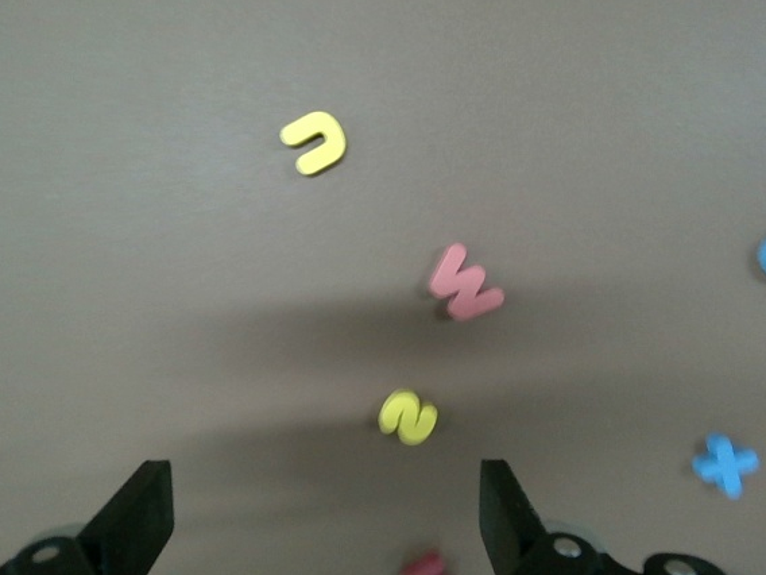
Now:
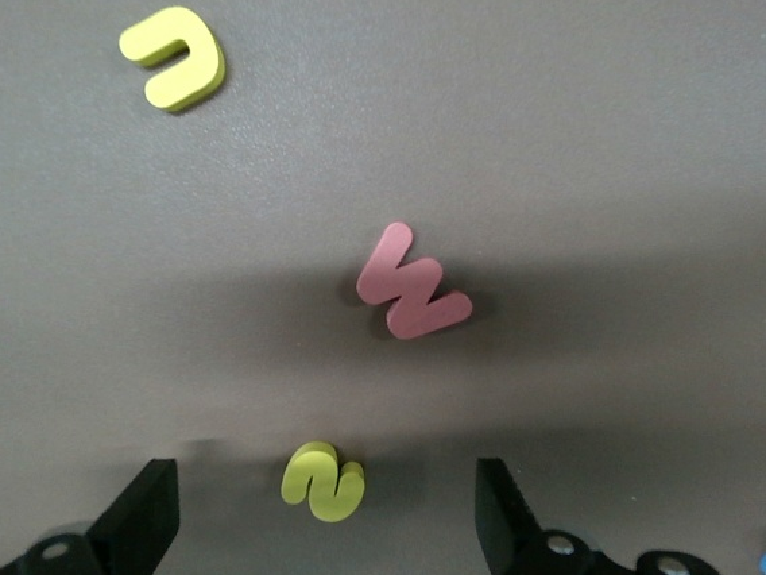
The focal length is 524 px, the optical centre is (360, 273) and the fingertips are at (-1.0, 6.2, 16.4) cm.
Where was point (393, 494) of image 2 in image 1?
[454, 423]
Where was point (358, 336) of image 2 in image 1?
[427, 319]
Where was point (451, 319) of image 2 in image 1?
[491, 305]
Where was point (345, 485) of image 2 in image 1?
[424, 416]
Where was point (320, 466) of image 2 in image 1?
[408, 403]
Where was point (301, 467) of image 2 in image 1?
[394, 405]
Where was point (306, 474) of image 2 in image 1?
[398, 409]
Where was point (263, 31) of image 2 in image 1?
[370, 124]
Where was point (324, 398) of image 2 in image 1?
[406, 360]
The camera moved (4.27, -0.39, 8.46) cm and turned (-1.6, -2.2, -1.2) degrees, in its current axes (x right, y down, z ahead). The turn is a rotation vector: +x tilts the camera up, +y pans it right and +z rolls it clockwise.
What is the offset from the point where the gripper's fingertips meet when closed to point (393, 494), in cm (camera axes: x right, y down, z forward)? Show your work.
Match in image 1: (454, 423)
Lens distortion: small
With the camera's turn undone = (454, 423) rotated by (1.6, 2.2, 1.2) degrees = (471, 410)
Disparity in y = 410 - 494 = -84 px
Pixels from centre = 410 - 273 = 137 px
Depth = (focal length · move down - pixels from centre · move ahead) / disparity = (524 · (-0.39) - 137 · 8.46) / (-84) = (-204.36 - 1159.02) / (-84) = -1363.38 / (-84) = 16.2 cm
Right of the camera = (x - centre x) · depth / focal length = (393 - 360) · 16.2 / 524 = 1.0 cm
Down from the camera = (y - centre y) · depth / focal length = (494 - 273) · 16.2 / 524 = 6.8 cm
From the fingertips = (right, down, depth) - fingertips = (1.0, 6.8, 16.2) - (-1.0, 6.2, 16.4) = (2.0, 0.6, -0.2) cm
Would the fingertips close on that exact spot? maybe
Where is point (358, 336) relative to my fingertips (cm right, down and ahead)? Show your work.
Match in image 1: (427, 319)
Lens distortion: small
With the camera's turn undone = (427, 319) rotated by (1.6, 2.2, 1.2) degrees = (447, 306)
Disparity in x = 447 - 358 = 89 px
Pixels from centre = 447 - 360 = 87 px
Depth = (focal length · move right - pixels from centre · move ahead) / disparity = (524 · 4.27 - 87 · 8.46) / 89 = (2237.48 - 736.02) / 89 = 1501.46 / 89 = 16.9 cm
Right of the camera = (x - centre x) · depth / focal length = (358 - 360) · 16.9 / 524 = -0.1 cm
Down from the camera = (y - centre y) · depth / focal length = (336 - 273) · 16.9 / 524 = 2.0 cm
From the fingertips = (right, down, depth) - fingertips = (-0.1, 2.0, 16.9) - (-1.0, 6.2, 16.4) = (0.9, -4.2, 0.5) cm
Would the fingertips close on that exact spot? no
